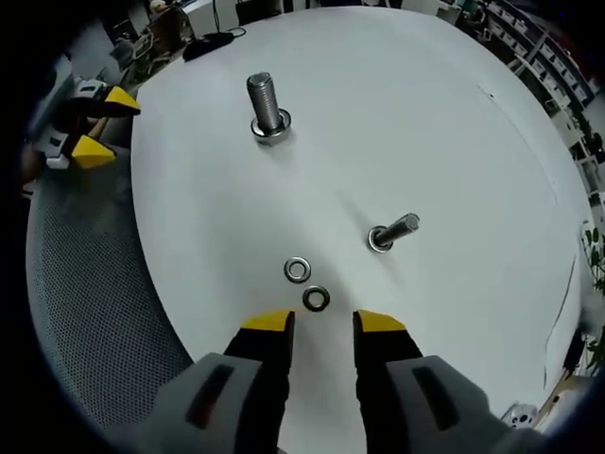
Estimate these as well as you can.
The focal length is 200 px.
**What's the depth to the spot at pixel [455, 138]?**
0.172 m.

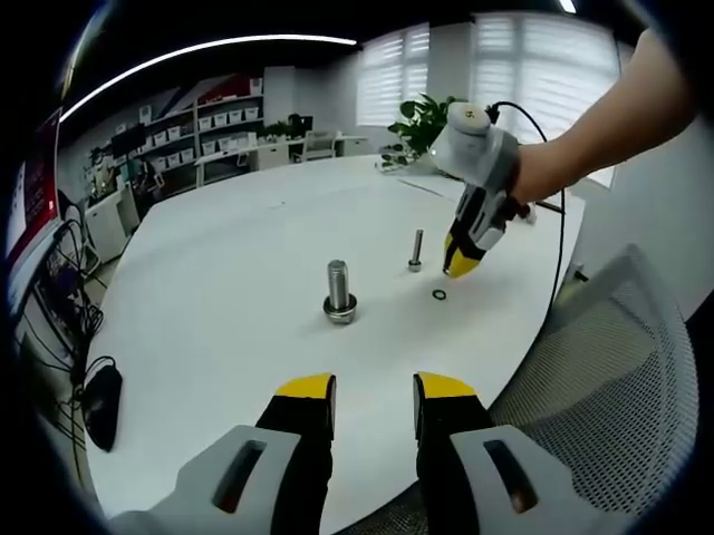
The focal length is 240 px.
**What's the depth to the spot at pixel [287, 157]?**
2.606 m.

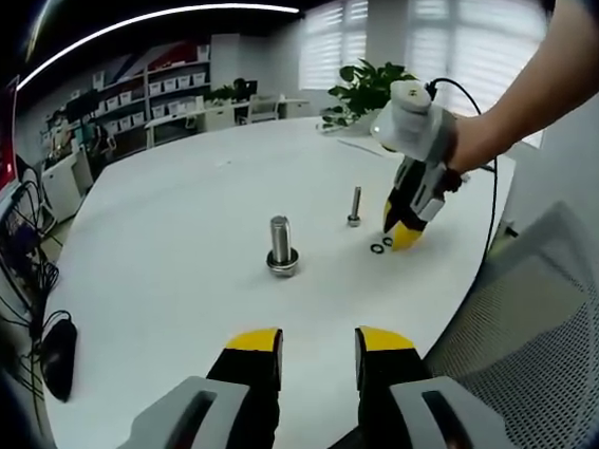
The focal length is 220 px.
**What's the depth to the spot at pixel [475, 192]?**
0.462 m.

